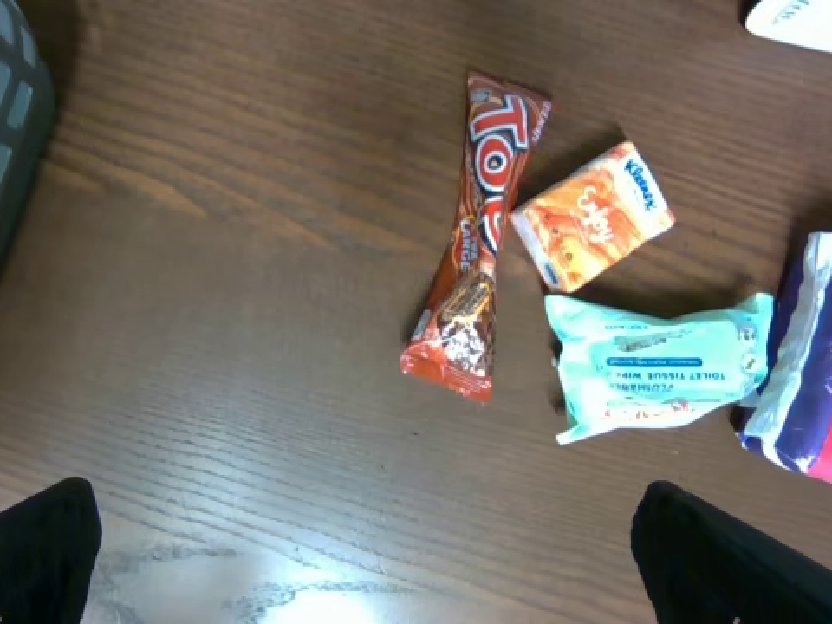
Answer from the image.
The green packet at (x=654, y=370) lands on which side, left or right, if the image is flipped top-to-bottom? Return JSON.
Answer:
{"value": "right"}
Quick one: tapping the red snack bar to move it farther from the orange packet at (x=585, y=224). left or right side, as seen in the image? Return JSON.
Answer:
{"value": "right"}
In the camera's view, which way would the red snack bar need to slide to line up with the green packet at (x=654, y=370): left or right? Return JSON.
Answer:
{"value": "right"}
